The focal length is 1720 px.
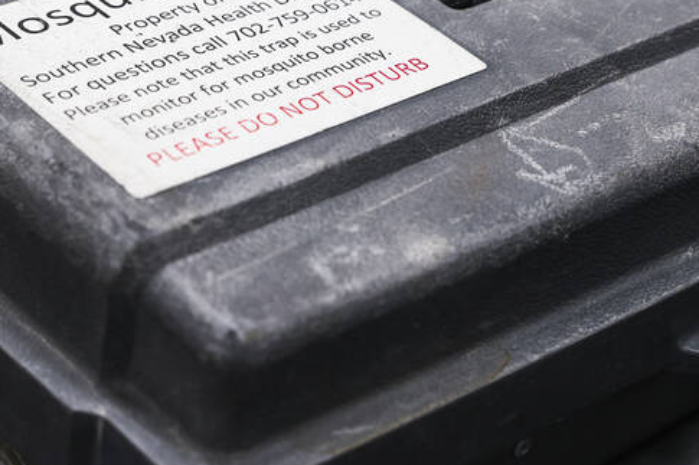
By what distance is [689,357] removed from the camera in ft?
1.60

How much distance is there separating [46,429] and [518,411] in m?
0.12

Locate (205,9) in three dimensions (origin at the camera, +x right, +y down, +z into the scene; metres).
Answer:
(-0.04, -0.07, 0.52)

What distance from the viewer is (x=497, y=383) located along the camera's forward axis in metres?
0.44

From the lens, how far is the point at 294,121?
0.48 metres

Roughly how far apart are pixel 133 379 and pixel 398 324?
7 cm

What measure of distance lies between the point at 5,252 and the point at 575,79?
0.56ft

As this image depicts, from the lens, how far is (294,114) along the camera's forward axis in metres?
0.48

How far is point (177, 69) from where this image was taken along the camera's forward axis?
19.5 inches

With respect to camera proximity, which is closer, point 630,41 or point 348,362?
point 348,362

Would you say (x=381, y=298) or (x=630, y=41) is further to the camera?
(x=630, y=41)

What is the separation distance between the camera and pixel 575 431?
492mm

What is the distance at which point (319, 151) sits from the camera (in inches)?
18.4

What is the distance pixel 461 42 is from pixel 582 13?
4cm

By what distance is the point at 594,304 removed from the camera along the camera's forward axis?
470 mm

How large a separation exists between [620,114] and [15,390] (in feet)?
0.61

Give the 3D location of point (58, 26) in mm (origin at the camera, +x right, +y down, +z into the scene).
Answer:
(-86, -61, 506)

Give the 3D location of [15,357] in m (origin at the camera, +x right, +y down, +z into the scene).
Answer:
(-0.09, 0.03, 0.44)

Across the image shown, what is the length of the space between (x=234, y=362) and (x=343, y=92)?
11cm

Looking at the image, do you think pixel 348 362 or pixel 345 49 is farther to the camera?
pixel 345 49

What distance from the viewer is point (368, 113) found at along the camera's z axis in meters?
0.48
